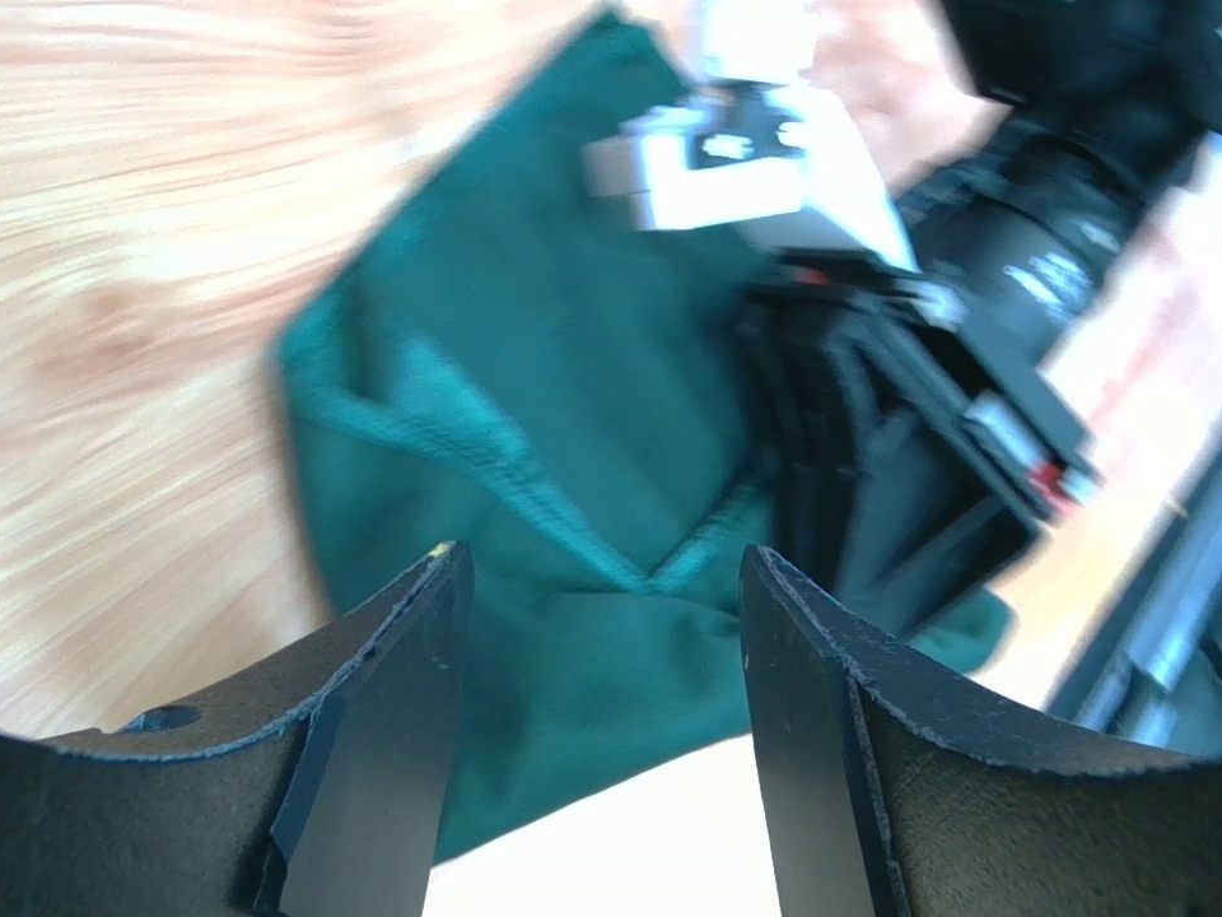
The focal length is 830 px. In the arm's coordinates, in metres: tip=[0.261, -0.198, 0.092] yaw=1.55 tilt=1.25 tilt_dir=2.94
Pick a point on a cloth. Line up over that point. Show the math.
Cloth: at (509, 367)
Spot straight below the gripper: (453, 627)
Error right in the picture ≈ 0.010 m
Error up in the picture ≈ 0.078 m
Picture right, in the arm's axes = (cos(yaw), sin(yaw)) = (cos(1.55), sin(1.55)) = (0.021, 1.000)
Picture up, in the arm's axes = (-sin(yaw), cos(yaw)) = (-1.000, 0.021)
Move = error right × picture right + error up × picture up = 0.010 × (0.021, 1.000) + 0.078 × (-1.000, 0.021) = (-0.078, 0.012) m
Target = tip + move = (0.261, -0.198) + (-0.078, 0.012) = (0.183, -0.186) m
Length of the move = √((-0.078)² + 0.012²) = 0.079 m
Lined up to begin with (within 0.02 m)? 0.079 ≥ 0.02, so no
